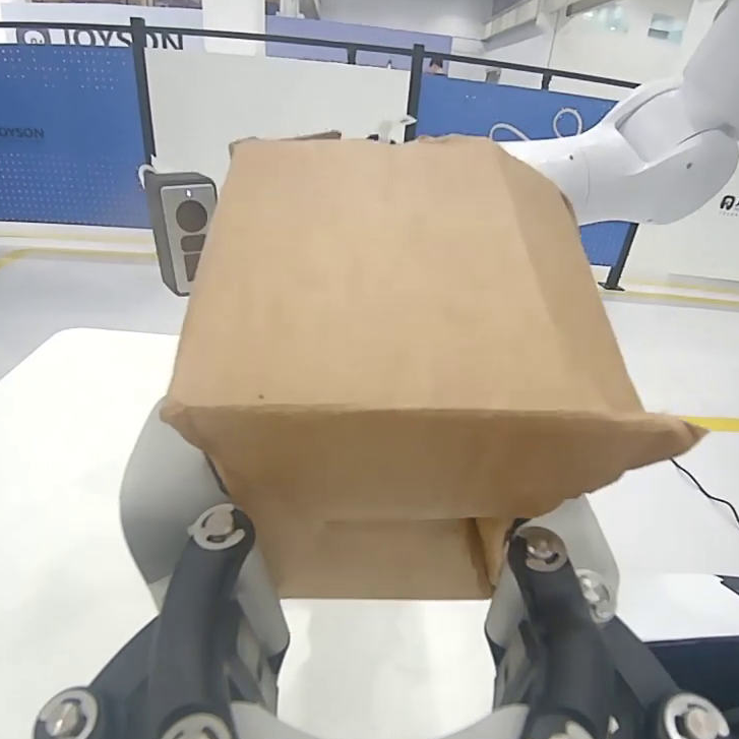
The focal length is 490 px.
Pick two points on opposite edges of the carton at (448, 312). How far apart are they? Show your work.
True span ≈ 8.5 cm
Edges: (216, 469), (577, 226)
Apparent span = sqrt((577 - 216)^2 + (469 - 226)^2) = 435 px
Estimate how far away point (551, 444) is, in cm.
7.7
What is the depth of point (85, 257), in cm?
277.1
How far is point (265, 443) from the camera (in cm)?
7.7
